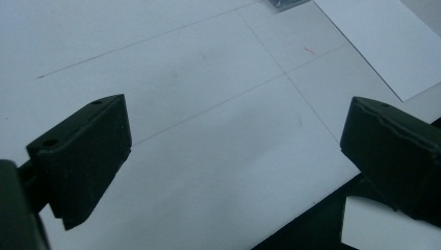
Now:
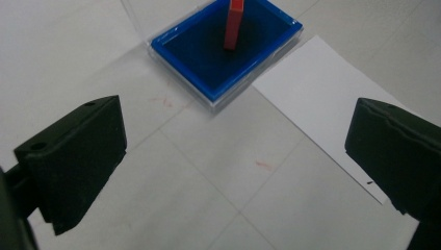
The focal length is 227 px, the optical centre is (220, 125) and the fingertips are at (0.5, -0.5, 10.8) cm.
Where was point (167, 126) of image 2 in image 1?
[242, 9]
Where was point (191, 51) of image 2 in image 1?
out of view
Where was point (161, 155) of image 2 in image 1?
[234, 25]
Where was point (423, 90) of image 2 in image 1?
out of view
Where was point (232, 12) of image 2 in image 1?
out of view
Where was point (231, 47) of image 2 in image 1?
out of view
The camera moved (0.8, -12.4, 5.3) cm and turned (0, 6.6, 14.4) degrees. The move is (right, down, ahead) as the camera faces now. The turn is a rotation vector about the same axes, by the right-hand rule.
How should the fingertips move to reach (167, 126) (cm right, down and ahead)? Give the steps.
Match in image 1: (242, 9)
Lens distortion: small
Corrected for the turn = (242, 9) rotated by (0, -6.6, -14.4) degrees = (186, 10)
Parallax in y = 10 − 126 = -116 px
Pixels from centre = 10 − 125 = -115 px
Depth = (focal length × move down − pixels from centre × move ahead) / parallax = (227 × (-12.4) − (-115) × 5.3) / (-116) = (-2814.8 − (-609.5)) / (-116) = -2205.3 / (-116) = 19.0 cm
Right of the camera = (x − centre x) × depth / focal length = (167 − 220) × 19.0 / 227 = -4.4 cm
Down from the camera = (y − centre y) × depth / focal length = (126 − 125) × 19.0 / 227 = 0.1 cm
Offset = (right, down, depth) − fingertips = (-4.4, 0.1, 19.0) − (0.5, -0.5, 10.8) = (-4.9, 0.6, 8.2) cm
Between the fingers? no
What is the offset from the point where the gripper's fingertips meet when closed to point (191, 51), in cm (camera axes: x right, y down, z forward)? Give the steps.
Match in image 1: out of view, so can't triangulate
Depth ≈ 20.7 cm
Right of the camera = (x − centre x) × depth / focal length = (191 − 220) × 20.7 / 227 = -2.6 cm
Down from the camera = (y − centre y) × depth / focal length = (51 − 125) × 20.7 / 227 = -6.7 cm
Offset = (right, down, depth) − fingertips = (-2.6, -6.7, 20.7) − (0.5, -0.5, 10.8) = (-3.1, -6.2, 9.9) cm
Between the fingers? no
